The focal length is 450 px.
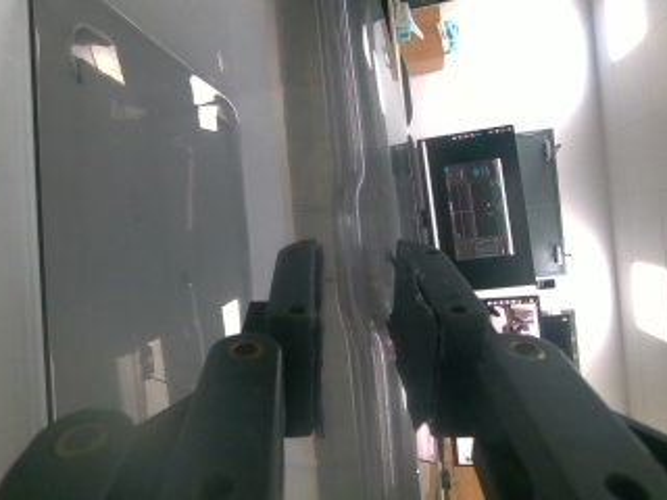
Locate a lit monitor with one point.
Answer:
[480,205]

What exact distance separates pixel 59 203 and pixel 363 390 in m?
0.118

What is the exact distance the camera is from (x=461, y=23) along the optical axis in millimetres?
3884

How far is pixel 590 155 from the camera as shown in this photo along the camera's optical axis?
3747 millimetres

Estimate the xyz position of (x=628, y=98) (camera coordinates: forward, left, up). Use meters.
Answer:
(3.415, -2.182, 1.120)

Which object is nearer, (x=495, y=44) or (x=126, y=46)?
(x=126, y=46)

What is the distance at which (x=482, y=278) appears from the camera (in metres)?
1.697

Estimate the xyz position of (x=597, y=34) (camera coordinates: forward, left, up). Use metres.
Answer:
(3.719, -2.131, 1.747)

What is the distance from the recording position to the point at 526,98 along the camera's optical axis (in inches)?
150.35

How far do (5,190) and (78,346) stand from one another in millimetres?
54

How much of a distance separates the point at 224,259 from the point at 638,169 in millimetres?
3887

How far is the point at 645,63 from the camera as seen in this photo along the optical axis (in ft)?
10.472

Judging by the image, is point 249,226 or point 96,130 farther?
point 249,226

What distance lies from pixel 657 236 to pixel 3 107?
386.7 cm

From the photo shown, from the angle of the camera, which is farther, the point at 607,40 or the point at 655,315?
the point at 607,40

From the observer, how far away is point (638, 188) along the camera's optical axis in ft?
11.057

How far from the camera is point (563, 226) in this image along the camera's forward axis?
3793 mm

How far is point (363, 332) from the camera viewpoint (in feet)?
0.298
